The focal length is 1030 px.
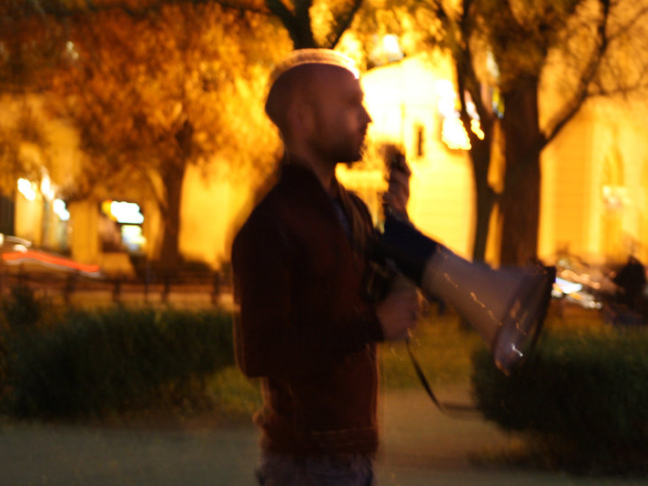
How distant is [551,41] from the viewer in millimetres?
14501

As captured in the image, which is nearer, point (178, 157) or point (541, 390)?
point (541, 390)

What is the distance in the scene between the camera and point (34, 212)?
40612mm

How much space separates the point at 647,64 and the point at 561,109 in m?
1.75

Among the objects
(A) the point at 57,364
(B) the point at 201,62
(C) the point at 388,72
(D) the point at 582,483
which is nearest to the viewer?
(D) the point at 582,483

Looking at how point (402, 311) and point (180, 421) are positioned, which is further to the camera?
point (180, 421)

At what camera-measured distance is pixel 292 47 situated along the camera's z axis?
44.2ft

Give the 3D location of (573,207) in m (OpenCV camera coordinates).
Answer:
(9.58, -1.38, 39.45)

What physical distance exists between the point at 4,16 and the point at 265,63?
4.32 metres

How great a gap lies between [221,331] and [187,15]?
8055 millimetres

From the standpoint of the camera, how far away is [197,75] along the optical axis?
74.0ft

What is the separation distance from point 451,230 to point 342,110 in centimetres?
3737

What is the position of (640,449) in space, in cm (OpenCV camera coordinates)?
(238, 155, 775)

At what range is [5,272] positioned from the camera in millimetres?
23847

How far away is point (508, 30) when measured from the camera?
569 inches

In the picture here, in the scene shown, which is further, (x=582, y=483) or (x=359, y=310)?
(x=582, y=483)

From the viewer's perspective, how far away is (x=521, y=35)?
1442 centimetres

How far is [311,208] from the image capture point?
8.29 ft

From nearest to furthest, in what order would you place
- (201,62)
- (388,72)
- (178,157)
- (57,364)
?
(57,364) → (201,62) → (178,157) → (388,72)

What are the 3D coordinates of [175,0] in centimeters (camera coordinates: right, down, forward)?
(-188, -306, 1307)

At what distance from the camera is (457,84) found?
16766 millimetres

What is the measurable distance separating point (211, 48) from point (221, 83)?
3.20 m

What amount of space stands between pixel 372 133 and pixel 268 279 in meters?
27.1
